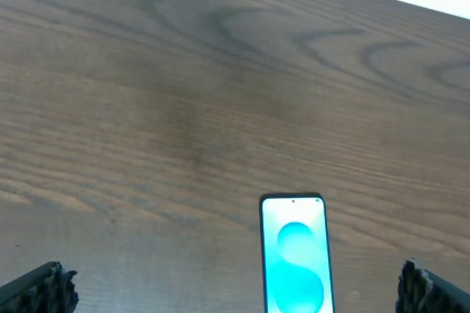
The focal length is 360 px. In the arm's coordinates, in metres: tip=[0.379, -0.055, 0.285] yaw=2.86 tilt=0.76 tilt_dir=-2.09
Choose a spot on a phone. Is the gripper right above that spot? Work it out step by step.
Phone: at (299, 309)
Spot straight below the gripper: (173, 270)
Offset right in the image ≈ 0.132 m
Offset up in the image ≈ -0.038 m
Image right, in the arm's axes = (cos(yaw), sin(yaw)) = (cos(2.86), sin(2.86)) = (-0.961, 0.278)
Image up, in the arm's axes = (-sin(yaw), cos(yaw)) = (-0.278, -0.961)
Move = offset right · image right + offset up · image up = 0.132 · (-0.961, 0.278) + (-0.038) · (-0.278, -0.961) = (-0.116, 0.073) m
Goal = tip + move = (0.379, -0.055) + (-0.116, 0.073) = (0.263, 0.018) m
Distance to move = √((-0.116)² + 0.073²) = 0.137 m
Lined up (within 0.02 m)? 0.137 ≥ 0.02, so no
